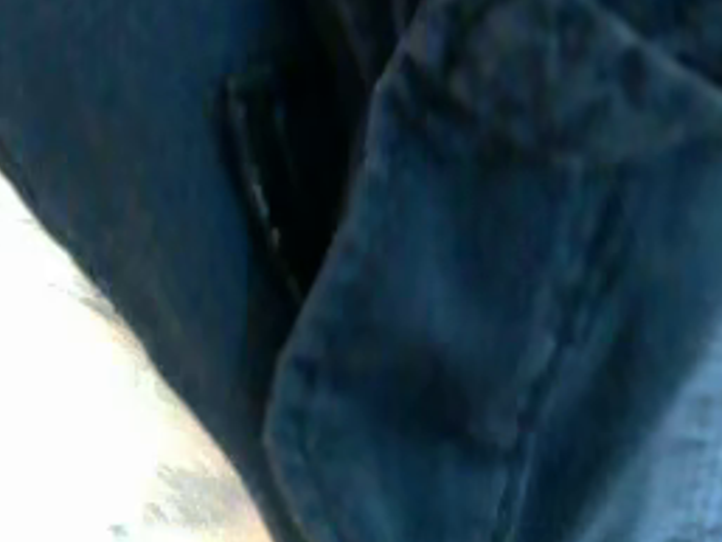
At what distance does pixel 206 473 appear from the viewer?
184mm

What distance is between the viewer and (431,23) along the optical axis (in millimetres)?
160

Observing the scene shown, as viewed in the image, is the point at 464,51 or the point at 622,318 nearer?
the point at 464,51

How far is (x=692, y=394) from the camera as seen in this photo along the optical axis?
0.22 meters

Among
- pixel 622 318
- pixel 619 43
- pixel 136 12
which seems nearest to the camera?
pixel 136 12

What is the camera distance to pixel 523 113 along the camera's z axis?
172 mm

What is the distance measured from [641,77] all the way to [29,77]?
112mm

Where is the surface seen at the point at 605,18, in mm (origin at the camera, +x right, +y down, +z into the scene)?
(47, -48, 172)

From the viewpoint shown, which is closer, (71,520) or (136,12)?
(136,12)

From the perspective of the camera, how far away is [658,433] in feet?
0.71

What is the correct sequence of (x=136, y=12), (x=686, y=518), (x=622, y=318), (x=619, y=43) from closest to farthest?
(x=136, y=12)
(x=619, y=43)
(x=622, y=318)
(x=686, y=518)

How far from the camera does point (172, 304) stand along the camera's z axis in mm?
163

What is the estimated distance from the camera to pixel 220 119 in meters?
0.15

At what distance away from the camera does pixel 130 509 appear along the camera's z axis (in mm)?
182

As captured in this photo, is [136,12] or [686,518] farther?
[686,518]

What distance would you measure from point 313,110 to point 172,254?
3.4 cm

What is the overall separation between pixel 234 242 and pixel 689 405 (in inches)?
4.84

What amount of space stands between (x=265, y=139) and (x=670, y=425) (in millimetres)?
125

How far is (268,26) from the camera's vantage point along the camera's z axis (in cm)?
15.4

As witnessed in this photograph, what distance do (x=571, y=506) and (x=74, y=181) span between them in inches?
5.33

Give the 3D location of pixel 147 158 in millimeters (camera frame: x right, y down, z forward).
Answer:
(-35, -18, 154)

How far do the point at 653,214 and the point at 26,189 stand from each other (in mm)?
123

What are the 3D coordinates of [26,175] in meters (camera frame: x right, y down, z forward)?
(-0.053, -0.015, 0.151)
